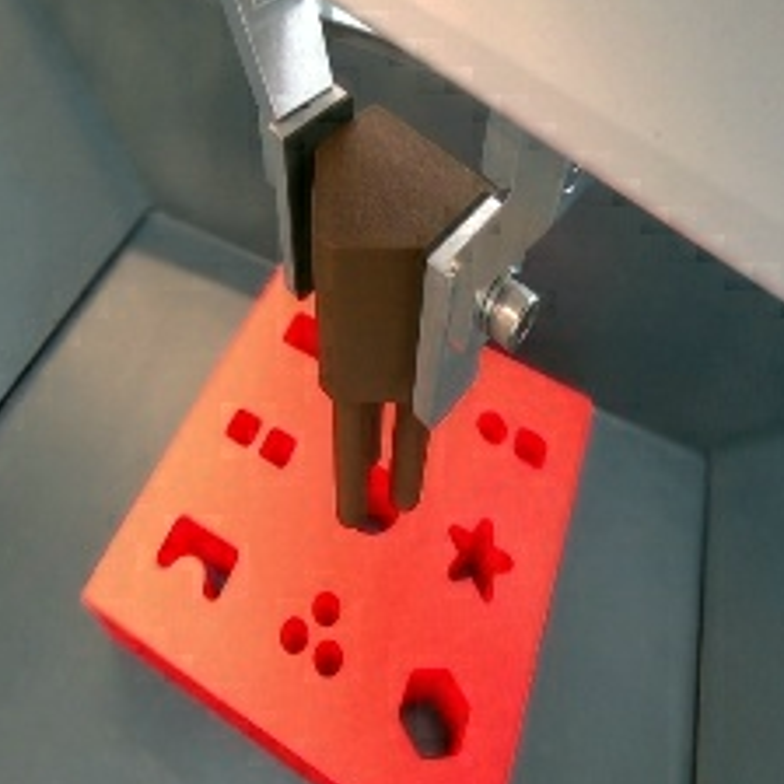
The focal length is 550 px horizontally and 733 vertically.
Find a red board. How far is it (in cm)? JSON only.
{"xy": [393, 670], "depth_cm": 28.2}
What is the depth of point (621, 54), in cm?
6.4
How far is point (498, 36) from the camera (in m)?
0.07
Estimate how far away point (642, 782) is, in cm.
30.8
